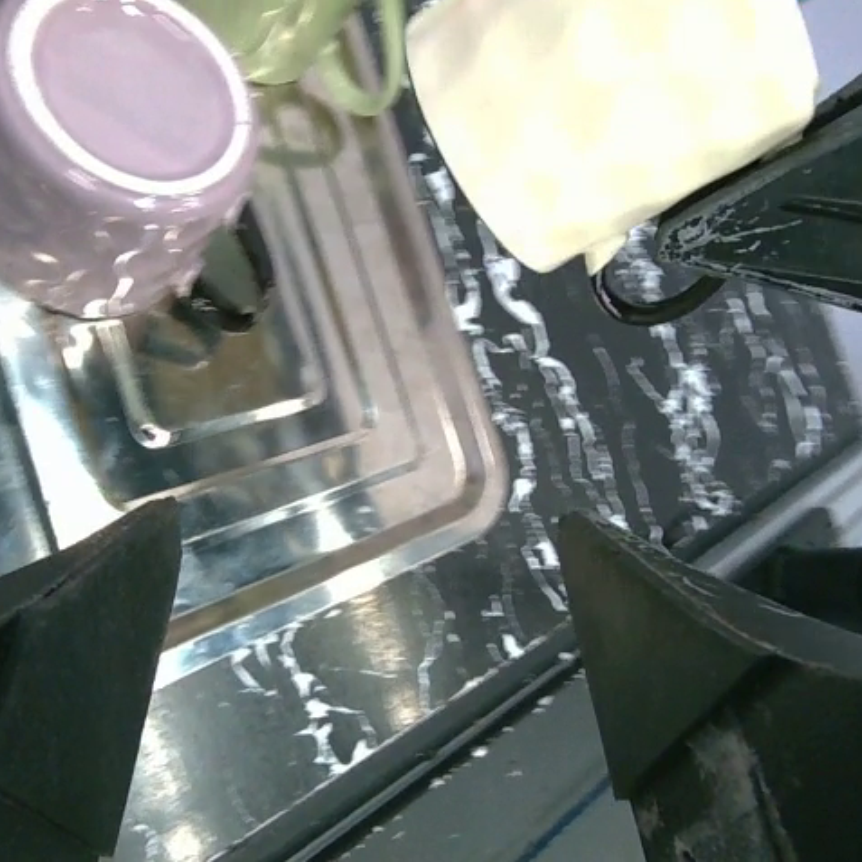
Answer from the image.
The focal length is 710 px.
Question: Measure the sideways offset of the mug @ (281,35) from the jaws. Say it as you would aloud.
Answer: Left: four centimetres

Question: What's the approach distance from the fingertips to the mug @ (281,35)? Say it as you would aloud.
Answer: Twenty-five centimetres

